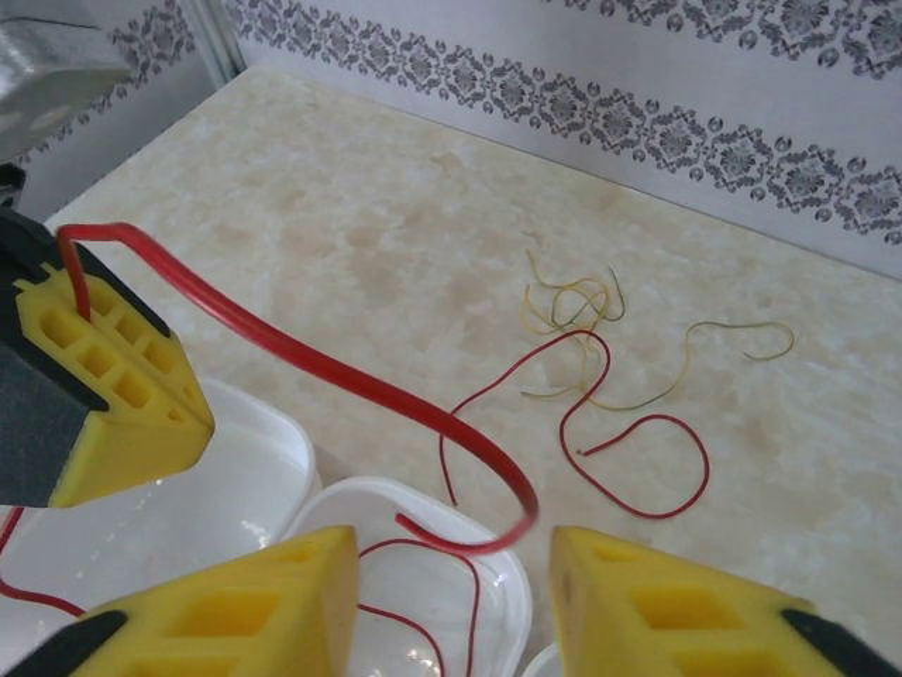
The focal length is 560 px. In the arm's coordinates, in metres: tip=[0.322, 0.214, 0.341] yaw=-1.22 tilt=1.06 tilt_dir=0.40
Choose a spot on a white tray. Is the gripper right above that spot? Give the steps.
White tray: at (92, 553)
Where the gripper would land: below the picture
Gap right in the picture ~ -0.300 m
Gap up in the picture ~ 0.086 m
Picture right, in the arm's axes = (cos(yaw), sin(yaw)) = (cos(-1.22), sin(-1.22)) = (0.344, -0.939)
Picture up, in the arm's axes = (-sin(yaw), cos(yaw)) = (0.939, 0.344)
Move = gap right * picture right + gap up * picture up = -0.300 * (0.344, -0.939) + 0.086 * (0.939, 0.344) = (-0.022, 0.311) m
New position = tip + move = (0.322, 0.214) + (-0.022, 0.311) = (0.300, 0.525) m
Distance to move = sqrt((-0.022)**2 + 0.311**2) = 0.312 m
Lined up (within 0.02 m)? 0.312 >= 0.02, so no
